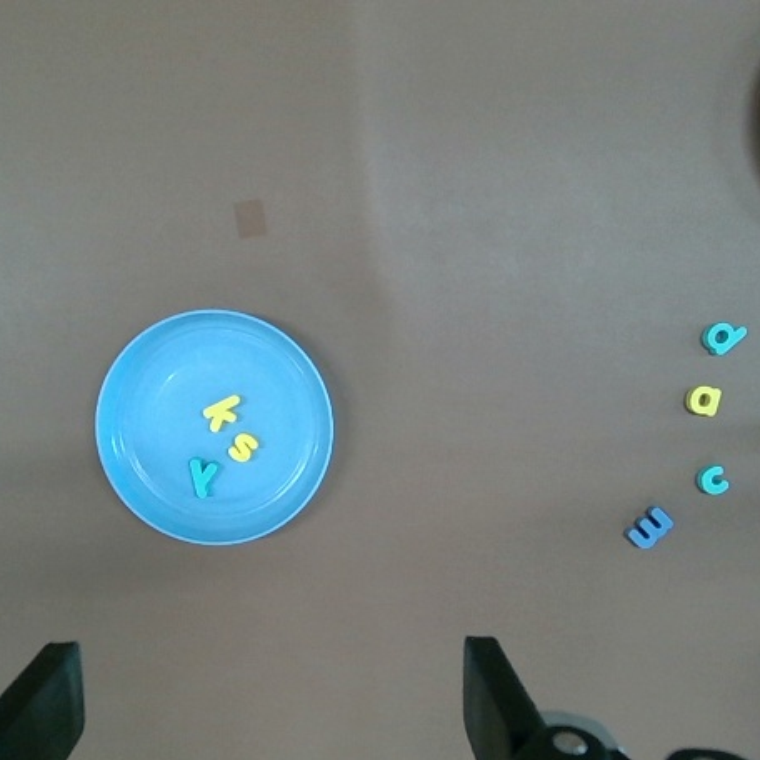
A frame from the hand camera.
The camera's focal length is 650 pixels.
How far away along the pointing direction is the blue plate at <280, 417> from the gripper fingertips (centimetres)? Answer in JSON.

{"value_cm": 39.4}

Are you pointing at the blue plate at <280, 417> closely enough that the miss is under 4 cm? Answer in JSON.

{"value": true}

